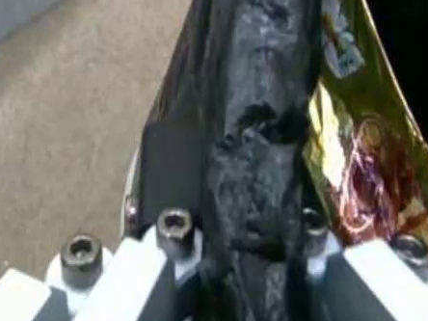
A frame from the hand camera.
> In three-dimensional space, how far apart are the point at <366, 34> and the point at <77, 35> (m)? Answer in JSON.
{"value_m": 0.431}
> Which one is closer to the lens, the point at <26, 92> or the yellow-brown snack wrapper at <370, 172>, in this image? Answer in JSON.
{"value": "yellow-brown snack wrapper at <370, 172>"}
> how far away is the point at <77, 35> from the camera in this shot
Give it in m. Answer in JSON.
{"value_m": 0.568}
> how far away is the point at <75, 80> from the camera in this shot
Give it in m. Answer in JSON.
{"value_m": 0.544}
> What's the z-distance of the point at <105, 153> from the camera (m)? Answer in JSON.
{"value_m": 0.515}
